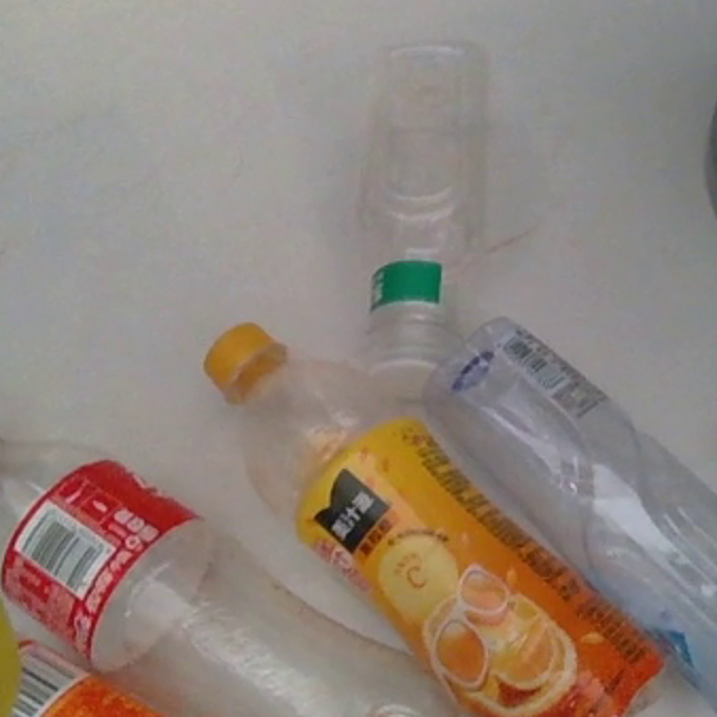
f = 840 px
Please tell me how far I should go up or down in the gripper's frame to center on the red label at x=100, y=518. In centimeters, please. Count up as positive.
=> -11.6
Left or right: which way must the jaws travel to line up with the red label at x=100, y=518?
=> left
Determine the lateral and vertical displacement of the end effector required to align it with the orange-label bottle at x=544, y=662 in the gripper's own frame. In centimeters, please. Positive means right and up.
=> [3.7, -13.2]
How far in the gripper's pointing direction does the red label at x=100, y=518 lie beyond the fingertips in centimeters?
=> 16.2
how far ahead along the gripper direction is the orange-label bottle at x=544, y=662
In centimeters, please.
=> 11.5
